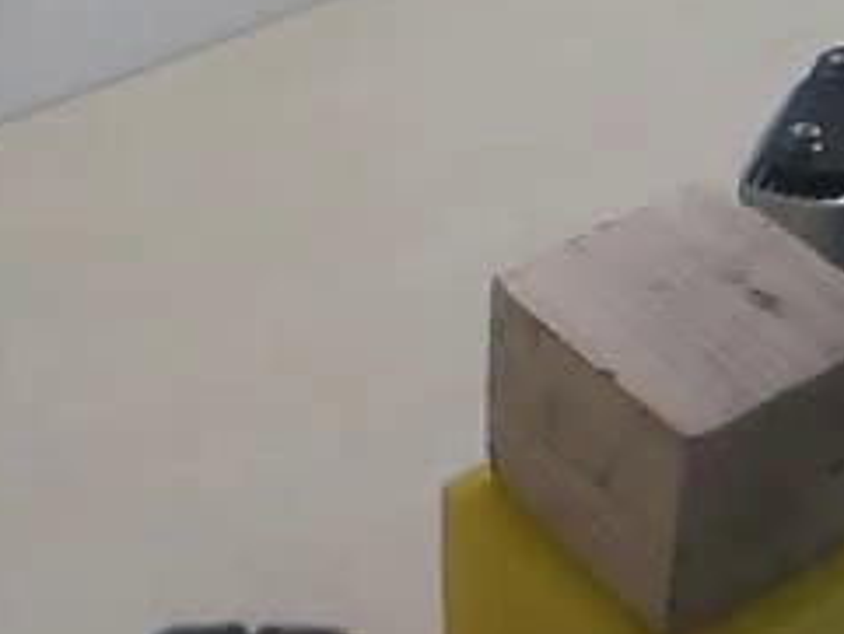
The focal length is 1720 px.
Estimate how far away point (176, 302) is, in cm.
60.7
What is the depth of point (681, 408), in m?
0.27
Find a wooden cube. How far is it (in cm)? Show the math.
Pixel: (695, 383)
Edge pixels: (610, 225), (799, 569)
Span in pixels = √((799 - 610)² + (569 - 225)²) = 393 px
Actual span ≈ 6.8 cm
Distance = focal length · actual span / span in pixels = 1720 · 6.8 / 393 = 29.8 cm
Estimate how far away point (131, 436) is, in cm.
55.6
